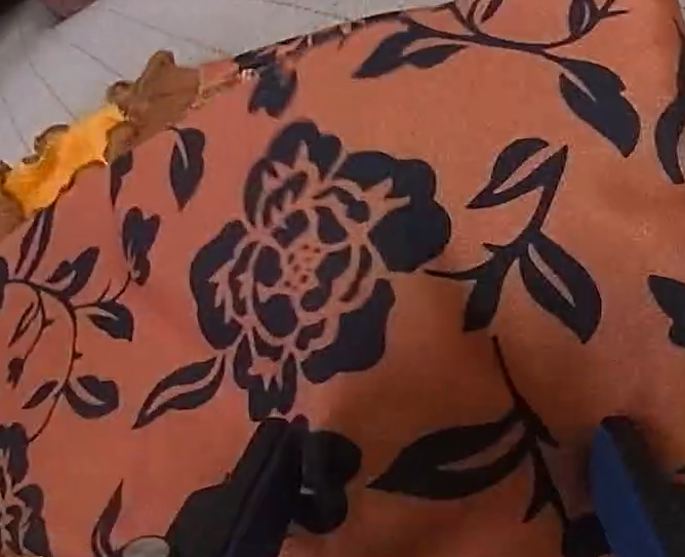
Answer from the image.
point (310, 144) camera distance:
0.17 metres.
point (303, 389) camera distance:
0.14 metres.
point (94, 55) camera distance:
0.37 metres.
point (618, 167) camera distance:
0.12 metres.
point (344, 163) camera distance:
0.16 metres.
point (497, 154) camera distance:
0.14 metres.
